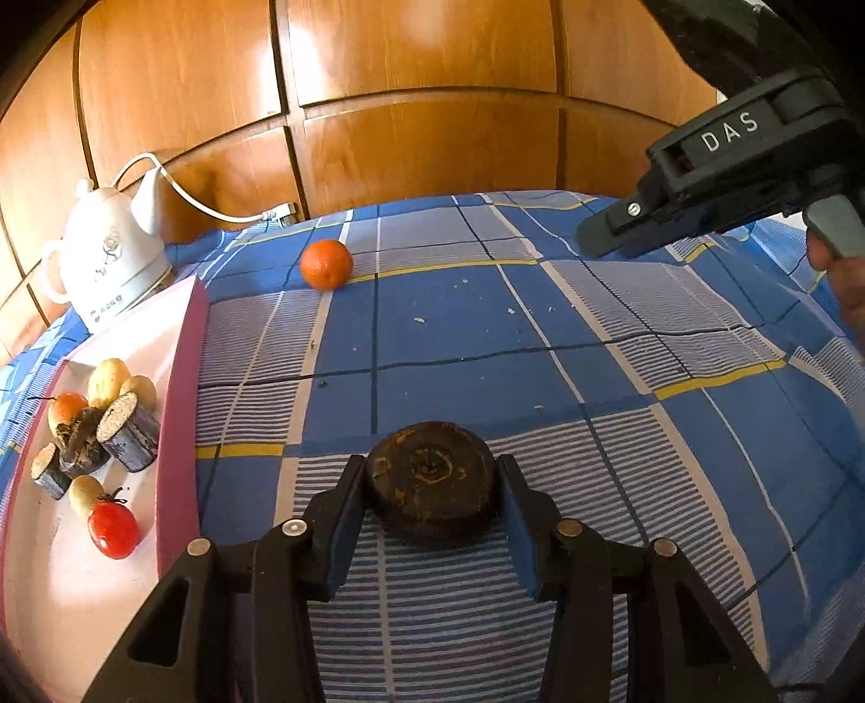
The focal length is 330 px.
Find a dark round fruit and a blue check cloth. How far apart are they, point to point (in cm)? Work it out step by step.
Dark round fruit: pixel (431, 474), depth ~ 10.1 cm
Blue check cloth: pixel (683, 391), depth ~ 14.2 cm
Gap across the image ~ 13.9 cm
Depth gap = 14.2 - 10.1 = 4.1 cm
Straight-line distance = sqrt(gap across the image**2 + depth gap**2) = sqrt(13.9**2 + 4.1**2) = 14.5 cm
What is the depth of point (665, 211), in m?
0.08
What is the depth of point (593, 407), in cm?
14.3
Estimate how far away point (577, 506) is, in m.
0.11
